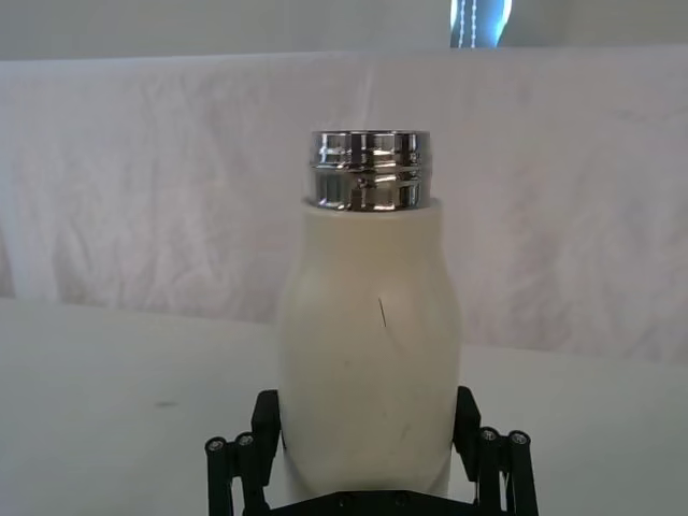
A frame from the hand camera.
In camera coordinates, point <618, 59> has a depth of 41.4 centimetres.
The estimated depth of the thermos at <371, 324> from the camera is 12.9 centimetres.
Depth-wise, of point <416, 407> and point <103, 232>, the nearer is point <416, 407>.
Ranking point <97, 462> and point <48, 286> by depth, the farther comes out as point <48, 286>.
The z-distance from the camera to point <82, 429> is 33.1 centimetres.
